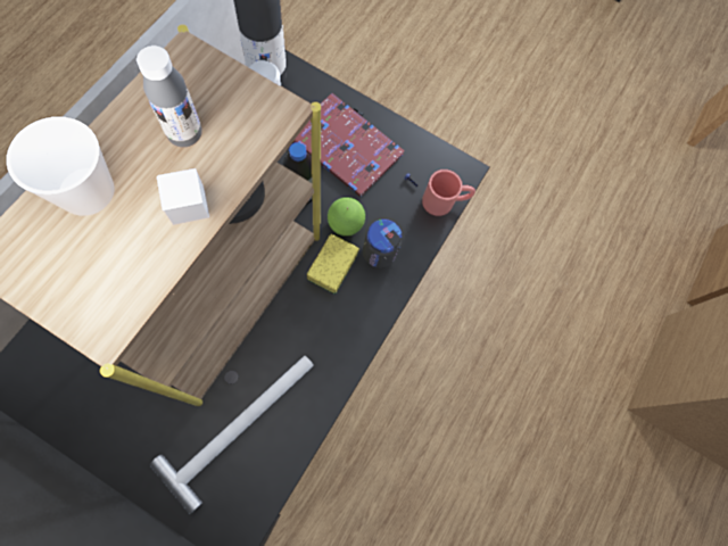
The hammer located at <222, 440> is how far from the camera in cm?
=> Roughly 94.1 cm
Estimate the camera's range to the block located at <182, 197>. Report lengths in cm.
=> Roughly 57.7 cm
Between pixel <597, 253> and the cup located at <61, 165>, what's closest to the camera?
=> The cup located at <61, 165>
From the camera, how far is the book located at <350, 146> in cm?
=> Roughly 116.0 cm
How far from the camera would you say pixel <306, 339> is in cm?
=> Roughly 103.5 cm
